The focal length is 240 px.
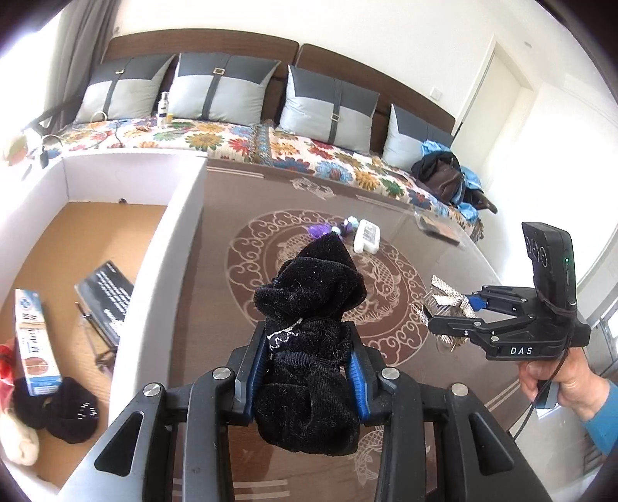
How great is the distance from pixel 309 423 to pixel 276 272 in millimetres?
273

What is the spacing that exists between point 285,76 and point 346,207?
106.1cm

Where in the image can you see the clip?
(444, 294)

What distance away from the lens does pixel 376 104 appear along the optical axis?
1.168 m

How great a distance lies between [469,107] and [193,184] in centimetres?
237.9

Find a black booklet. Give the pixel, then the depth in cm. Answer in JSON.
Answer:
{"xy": [108, 297], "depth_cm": 18.5}

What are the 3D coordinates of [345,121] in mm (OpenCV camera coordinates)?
(237, -817, 1134)

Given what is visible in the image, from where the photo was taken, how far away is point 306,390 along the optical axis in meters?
0.082

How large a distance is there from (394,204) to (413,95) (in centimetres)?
122.5

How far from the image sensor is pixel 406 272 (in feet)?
1.446

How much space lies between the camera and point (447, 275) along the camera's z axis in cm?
49.2

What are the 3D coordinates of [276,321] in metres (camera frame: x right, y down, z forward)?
(-0.012, 0.025, 0.109)

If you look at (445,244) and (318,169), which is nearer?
(445,244)

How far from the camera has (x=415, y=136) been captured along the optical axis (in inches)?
49.61

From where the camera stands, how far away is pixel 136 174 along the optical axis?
0.984 ft

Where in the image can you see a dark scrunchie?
[70, 413]

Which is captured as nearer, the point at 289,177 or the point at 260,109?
the point at 289,177

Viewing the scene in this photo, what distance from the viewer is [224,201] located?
1.371 ft

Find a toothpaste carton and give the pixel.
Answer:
[35,340]

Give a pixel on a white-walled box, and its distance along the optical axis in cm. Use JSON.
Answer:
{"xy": [170, 231], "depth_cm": 19.3}

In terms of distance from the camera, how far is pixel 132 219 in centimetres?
30.9

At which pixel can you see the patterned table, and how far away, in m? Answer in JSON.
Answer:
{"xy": [216, 270], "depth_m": 0.307}
